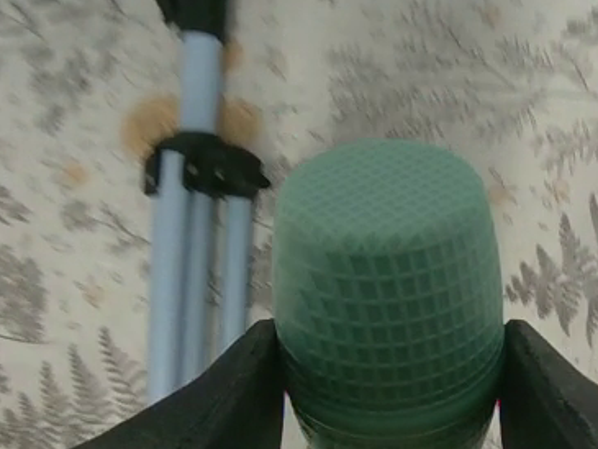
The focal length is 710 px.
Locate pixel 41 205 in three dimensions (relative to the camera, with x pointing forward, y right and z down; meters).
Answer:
(0.409, -0.138, -0.010)

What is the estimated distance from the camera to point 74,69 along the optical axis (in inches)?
16.30

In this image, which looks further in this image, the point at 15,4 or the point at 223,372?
the point at 15,4

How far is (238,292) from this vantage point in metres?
0.364

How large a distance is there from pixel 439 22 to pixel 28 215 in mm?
247

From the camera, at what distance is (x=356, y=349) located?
0.112 m

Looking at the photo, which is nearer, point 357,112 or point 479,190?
point 479,190

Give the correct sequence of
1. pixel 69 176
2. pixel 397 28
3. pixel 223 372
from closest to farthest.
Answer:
pixel 223 372 → pixel 397 28 → pixel 69 176

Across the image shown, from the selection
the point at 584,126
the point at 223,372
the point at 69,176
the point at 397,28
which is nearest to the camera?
the point at 223,372

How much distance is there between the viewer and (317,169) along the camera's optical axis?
0.407ft

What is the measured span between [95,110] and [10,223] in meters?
0.078

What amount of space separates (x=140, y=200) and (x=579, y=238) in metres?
0.234

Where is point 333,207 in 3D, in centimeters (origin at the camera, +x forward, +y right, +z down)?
(11.3, 0.6, -0.3)

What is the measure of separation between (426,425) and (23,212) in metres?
0.341

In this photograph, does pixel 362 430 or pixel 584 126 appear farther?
pixel 584 126

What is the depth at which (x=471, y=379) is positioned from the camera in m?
0.118

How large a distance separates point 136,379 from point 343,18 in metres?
0.222

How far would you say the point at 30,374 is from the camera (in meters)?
0.400

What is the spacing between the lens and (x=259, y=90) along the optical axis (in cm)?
39.1

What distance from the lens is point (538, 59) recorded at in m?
0.362

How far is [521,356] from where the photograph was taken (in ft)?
0.376

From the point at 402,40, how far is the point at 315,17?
4.9cm

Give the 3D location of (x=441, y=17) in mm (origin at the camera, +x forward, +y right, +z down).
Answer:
(375, 77, -111)
